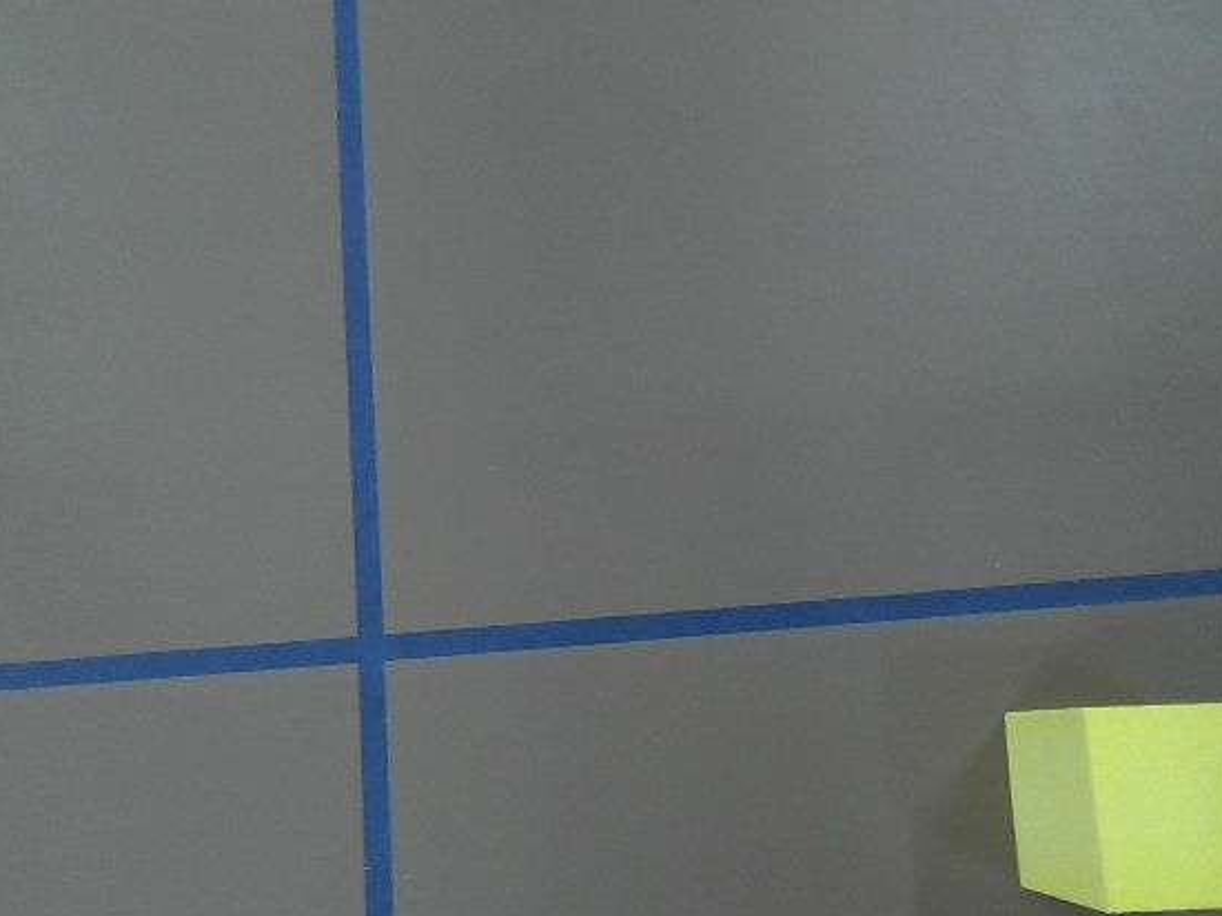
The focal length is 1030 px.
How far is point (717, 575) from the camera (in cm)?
39.3
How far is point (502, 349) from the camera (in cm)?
40.8
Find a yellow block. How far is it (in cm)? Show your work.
Pixel: (1145, 803)
Edge pixels: (1135, 707), (1142, 913)
Apparent size = √((1142 - 1135)² + (913 - 707)²) = 206 px
Real size ≈ 6.3 cm
Distance from the camera = focal length × real size / apparent size = 1030 × 6.3 / 206 = 31.5 cm
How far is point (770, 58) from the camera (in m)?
0.430
